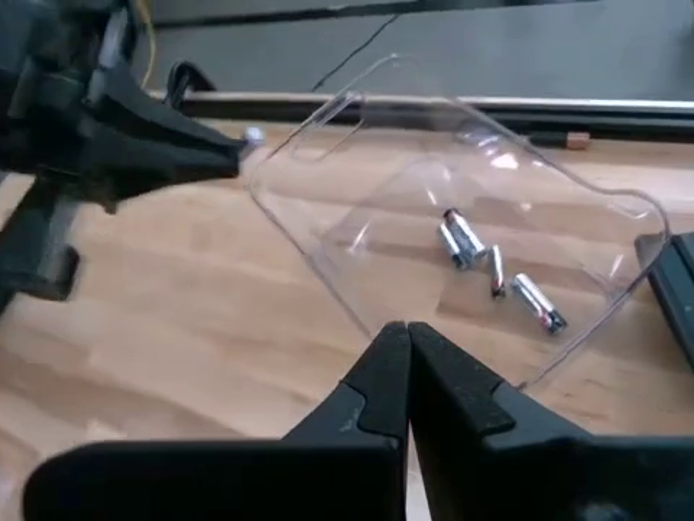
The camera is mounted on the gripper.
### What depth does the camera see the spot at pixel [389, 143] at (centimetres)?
The spot at pixel [389, 143] sits about 48.3 centimetres away.

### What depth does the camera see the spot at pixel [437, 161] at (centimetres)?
The spot at pixel [437, 161] sits about 45.1 centimetres away.

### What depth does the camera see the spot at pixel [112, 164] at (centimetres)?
The spot at pixel [112, 164] sits about 24.6 centimetres away.

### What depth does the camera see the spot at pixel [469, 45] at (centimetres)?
The spot at pixel [469, 45] sits about 184.5 centimetres away.

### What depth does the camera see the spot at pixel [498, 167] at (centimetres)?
The spot at pixel [498, 167] sits about 42.4 centimetres away.

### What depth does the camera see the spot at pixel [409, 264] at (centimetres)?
The spot at pixel [409, 264] sits about 41.2 centimetres away.

